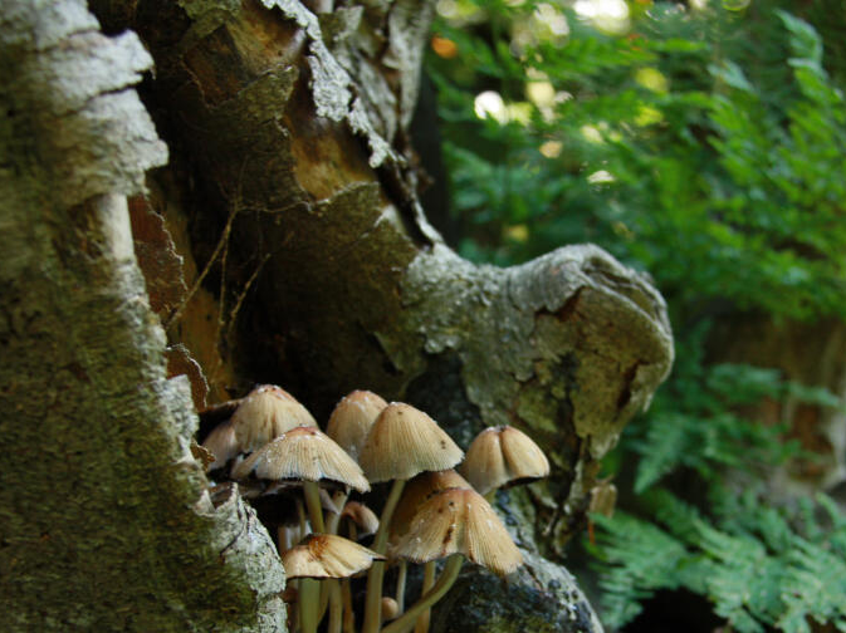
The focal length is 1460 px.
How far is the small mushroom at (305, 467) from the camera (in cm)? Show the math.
Edge pixels: (247, 460), (331, 531)
Actual size ≈ 2.8 cm
Size in pixels = sqrt((331 - 247)^2 + (531 - 460)^2) = 110 px
Distance from the camera = focal length * actual size / size in pixels = 1460 * 2.8 / 110 = 37.2 cm
